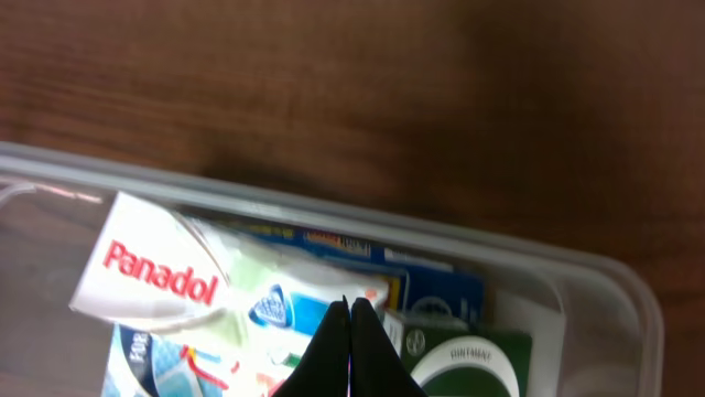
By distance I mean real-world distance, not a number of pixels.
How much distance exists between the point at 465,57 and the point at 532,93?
0.148 feet

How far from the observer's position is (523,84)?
0.694ft

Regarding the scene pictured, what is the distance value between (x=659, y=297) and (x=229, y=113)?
26.9 cm

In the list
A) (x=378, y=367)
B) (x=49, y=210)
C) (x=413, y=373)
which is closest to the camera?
(x=378, y=367)

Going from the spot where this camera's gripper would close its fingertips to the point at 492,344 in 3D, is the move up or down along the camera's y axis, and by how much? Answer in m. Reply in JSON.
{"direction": "down", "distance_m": 0.024}

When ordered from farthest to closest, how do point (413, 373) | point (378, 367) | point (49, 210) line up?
point (49, 210) → point (413, 373) → point (378, 367)

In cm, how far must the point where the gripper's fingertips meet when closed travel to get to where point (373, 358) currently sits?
3.2

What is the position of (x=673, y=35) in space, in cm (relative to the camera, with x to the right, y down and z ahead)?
(19.6, -9.8, 21.5)

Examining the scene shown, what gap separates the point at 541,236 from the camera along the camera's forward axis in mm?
204

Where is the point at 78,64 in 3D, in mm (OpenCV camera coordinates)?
(-162, -79, 212)

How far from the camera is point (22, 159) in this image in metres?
0.207

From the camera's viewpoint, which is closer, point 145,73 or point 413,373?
point 413,373

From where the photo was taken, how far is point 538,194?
8.12 inches

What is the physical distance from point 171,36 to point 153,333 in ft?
0.553

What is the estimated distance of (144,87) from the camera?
0.211 meters

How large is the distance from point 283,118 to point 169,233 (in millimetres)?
93

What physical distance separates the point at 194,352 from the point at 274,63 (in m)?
0.160

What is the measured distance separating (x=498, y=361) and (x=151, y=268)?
0.146 metres

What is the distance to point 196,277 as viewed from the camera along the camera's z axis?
5.78 inches

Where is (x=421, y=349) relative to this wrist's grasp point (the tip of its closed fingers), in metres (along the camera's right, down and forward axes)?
(0.027, 0.023, 0.040)

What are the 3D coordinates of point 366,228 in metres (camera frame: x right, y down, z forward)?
(0.010, 0.018, 0.204)

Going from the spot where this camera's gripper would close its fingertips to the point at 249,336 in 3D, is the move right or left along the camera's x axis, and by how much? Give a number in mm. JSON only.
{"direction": "left", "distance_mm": 40}

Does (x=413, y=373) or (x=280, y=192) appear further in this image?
(x=280, y=192)

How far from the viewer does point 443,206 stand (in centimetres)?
20.5

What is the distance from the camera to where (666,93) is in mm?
212

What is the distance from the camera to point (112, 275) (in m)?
0.148
